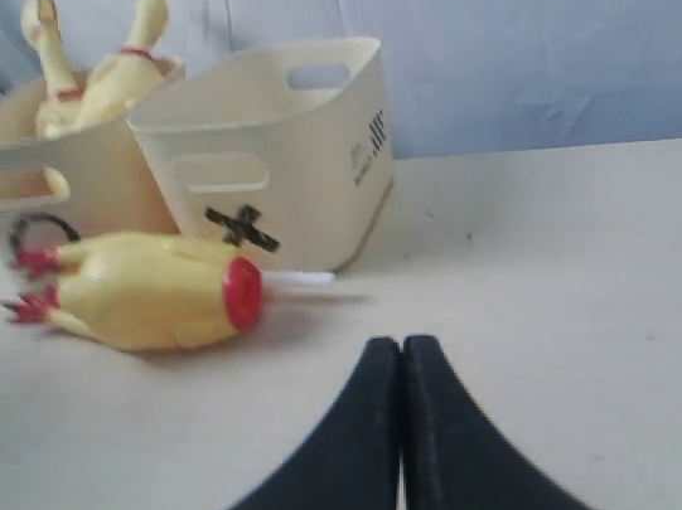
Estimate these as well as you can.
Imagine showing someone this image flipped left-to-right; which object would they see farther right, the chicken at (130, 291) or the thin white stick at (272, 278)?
the chicken
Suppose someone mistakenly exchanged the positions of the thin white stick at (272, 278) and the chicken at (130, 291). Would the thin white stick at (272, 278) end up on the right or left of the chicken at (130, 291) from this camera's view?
left
